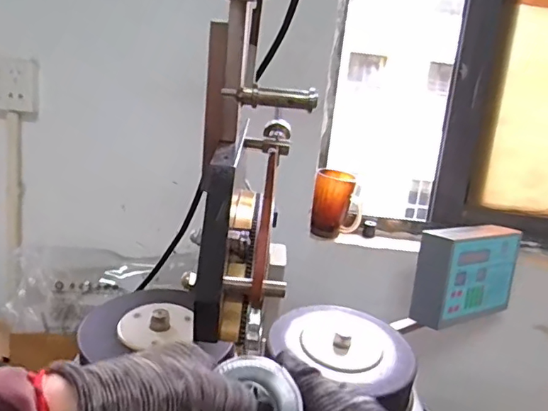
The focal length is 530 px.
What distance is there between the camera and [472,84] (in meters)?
1.022

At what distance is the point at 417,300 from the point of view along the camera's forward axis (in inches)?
33.84

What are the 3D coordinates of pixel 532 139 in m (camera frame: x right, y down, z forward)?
(0.511, -0.131, 1.053)

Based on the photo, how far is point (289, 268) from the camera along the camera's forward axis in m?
0.987

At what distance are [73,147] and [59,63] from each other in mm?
149

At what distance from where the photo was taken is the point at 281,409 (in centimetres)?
31.2

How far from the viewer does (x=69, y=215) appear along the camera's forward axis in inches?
39.27

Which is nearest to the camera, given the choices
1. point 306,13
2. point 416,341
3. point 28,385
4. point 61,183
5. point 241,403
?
point 28,385

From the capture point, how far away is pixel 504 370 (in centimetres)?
105.2

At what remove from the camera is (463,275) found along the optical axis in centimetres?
85.7

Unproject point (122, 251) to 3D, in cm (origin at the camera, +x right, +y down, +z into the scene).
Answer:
(-28.4, 8.6, 100.4)

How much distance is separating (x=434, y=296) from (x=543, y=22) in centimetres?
57.7

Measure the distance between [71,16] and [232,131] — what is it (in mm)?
606

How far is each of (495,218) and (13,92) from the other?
0.942 meters

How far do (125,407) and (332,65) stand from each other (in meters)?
0.839

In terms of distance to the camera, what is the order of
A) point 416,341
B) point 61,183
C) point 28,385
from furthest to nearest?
point 416,341 > point 61,183 > point 28,385

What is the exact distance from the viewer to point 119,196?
1004 millimetres

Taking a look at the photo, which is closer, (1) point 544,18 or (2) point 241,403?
(2) point 241,403

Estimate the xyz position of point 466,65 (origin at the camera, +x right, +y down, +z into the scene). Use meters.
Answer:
(0.364, -0.264, 1.007)

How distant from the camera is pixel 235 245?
0.436m

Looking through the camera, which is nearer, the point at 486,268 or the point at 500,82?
the point at 486,268

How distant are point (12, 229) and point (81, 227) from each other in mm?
126
